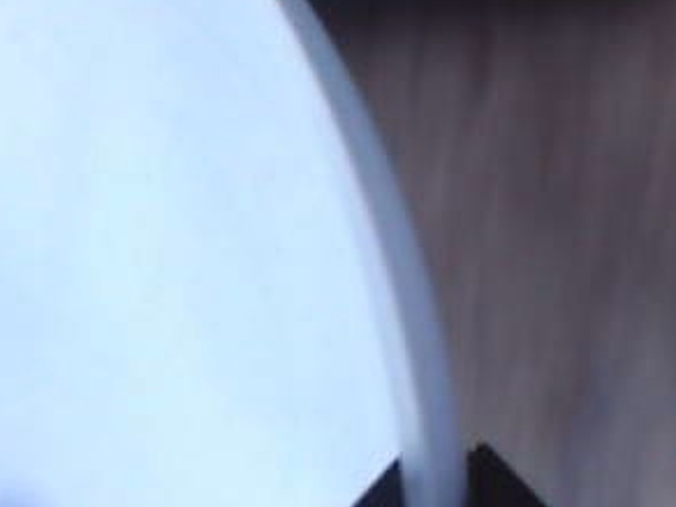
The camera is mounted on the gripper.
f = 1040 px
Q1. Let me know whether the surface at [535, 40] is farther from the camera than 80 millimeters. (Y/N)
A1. Y

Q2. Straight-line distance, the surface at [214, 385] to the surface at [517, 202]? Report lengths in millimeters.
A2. Estimated: 61 millimeters.

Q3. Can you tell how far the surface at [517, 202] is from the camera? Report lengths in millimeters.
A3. Roughly 179 millimeters.

